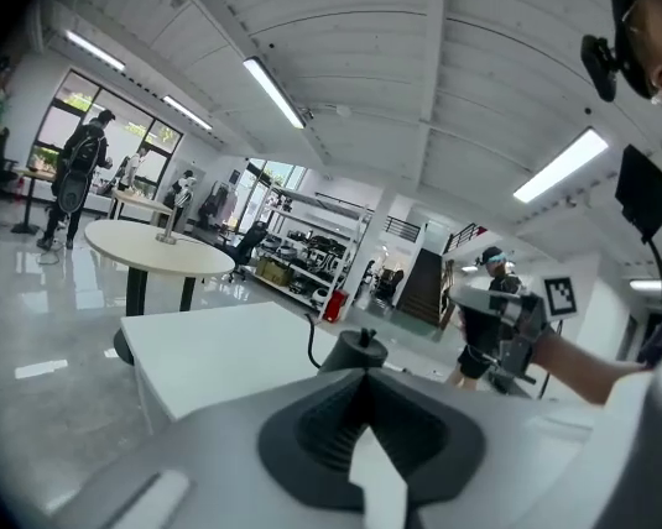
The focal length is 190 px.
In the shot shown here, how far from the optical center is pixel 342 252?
2.95m

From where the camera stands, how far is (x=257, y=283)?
3377 mm

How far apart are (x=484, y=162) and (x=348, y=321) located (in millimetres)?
3169

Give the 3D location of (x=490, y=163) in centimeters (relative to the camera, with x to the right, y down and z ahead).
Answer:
(190.1, -129.9, 164.7)

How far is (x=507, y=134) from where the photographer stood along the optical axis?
44.96 inches

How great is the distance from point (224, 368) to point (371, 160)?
11.627 ft

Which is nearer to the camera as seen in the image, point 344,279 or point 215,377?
point 215,377

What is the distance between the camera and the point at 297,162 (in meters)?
3.86

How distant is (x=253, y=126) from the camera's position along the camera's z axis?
3.28 m

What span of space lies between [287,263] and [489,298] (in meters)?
3.09

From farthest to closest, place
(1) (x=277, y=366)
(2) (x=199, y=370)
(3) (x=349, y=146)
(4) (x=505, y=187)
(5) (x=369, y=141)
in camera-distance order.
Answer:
(3) (x=349, y=146), (5) (x=369, y=141), (4) (x=505, y=187), (1) (x=277, y=366), (2) (x=199, y=370)

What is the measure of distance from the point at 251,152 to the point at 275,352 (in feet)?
17.04

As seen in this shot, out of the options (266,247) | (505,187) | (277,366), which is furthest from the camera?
(266,247)

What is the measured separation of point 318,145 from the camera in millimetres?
3167

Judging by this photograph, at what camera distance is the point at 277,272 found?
3152 millimetres

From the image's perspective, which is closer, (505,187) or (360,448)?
(360,448)

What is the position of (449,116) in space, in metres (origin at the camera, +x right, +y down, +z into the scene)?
(1.160, -1.575, 1.414)

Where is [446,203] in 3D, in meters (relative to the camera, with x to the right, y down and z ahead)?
(1.962, -1.104, 2.791)

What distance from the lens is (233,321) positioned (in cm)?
55.3

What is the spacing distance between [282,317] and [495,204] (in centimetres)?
345.4

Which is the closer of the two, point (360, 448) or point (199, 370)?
point (360, 448)

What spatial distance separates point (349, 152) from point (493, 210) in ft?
9.07

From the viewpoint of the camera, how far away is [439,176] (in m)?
2.50
